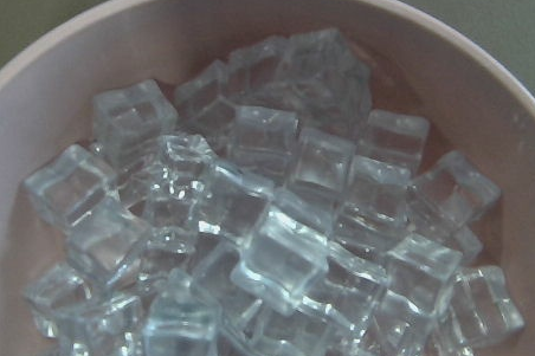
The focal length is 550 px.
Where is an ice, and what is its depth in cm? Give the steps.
Pixel: (72, 183)
Edge pixels: (35, 210), (104, 162)
Size in the image = √((104 − 35)² + (210 − 162)²) = 84 px
Real size ≈ 2.9 cm
Depth = focal length × real size / size in the image = 550 × 2.9 / 84 = 19.0 cm
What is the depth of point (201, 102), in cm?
19.8
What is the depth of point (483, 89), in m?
0.154
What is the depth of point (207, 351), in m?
0.189
